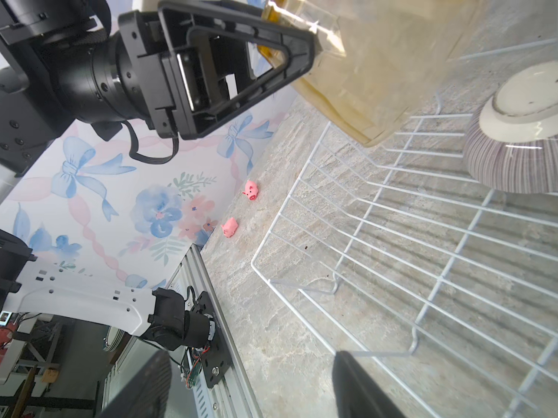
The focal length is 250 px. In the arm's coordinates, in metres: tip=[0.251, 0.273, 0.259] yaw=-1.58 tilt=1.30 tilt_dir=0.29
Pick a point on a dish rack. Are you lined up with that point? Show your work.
Dish rack: pixel (461, 281)
Where the gripper would land if it went straight down: (445, 410)
Offset right in the image ≈ 0.059 m
Offset up in the image ≈ 0.097 m
Image right, in the arm's axes = (cos(yaw), sin(yaw)) = (cos(-1.58), sin(-1.58)) = (-0.009, -1.000)
Image up, in the arm's axes = (-sin(yaw), cos(yaw)) = (1.000, -0.009)
Move = offset right × image right + offset up × image up = 0.059 × (-0.009, -1.000) + 0.097 × (1.000, -0.009) = (0.096, -0.060) m
New position = tip + move = (0.251, 0.273) + (0.096, -0.060) = (0.347, 0.213) m
Length of the move = √(0.096² + (-0.060)²) = 0.113 m
Lined up (within 0.02 m)? 0.113 ≥ 0.02, so no
